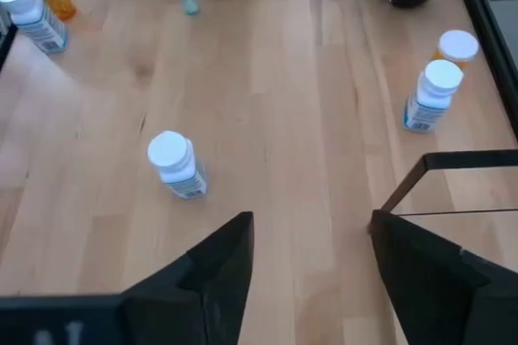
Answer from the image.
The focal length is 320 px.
To tow the white medicine bottle near x=42, y=27 toward the nearer side edge of the picture, do you pull it left?
yes

Counting items across the picture from one side, which side, right or left, should you count from for the white cap near x=458, y=44 to be counted before the white medicine bottle near x=42, y=27?
right

